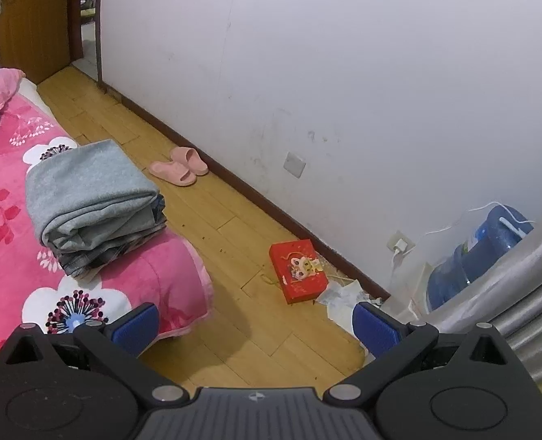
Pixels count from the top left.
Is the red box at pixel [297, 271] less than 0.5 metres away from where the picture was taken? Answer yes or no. No.
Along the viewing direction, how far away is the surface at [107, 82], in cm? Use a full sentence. In camera coordinates, the surface at [107, 82] has a depth of 185.5 centimetres.
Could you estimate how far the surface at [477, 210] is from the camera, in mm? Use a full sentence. The camera is separated from the surface at [477, 210] by 782 millimetres.
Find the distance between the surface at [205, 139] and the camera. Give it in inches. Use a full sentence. The surface at [205, 139] lies at roughly 58.5 inches from the camera.
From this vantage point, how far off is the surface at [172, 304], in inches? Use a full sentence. Looking through the camera, the surface at [172, 304] is about 24.4 inches away.
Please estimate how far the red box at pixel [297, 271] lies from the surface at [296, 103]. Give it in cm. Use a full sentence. Measured in 3D, the distance from the red box at pixel [297, 271] to the surface at [296, 103] is 64.6 centimetres.
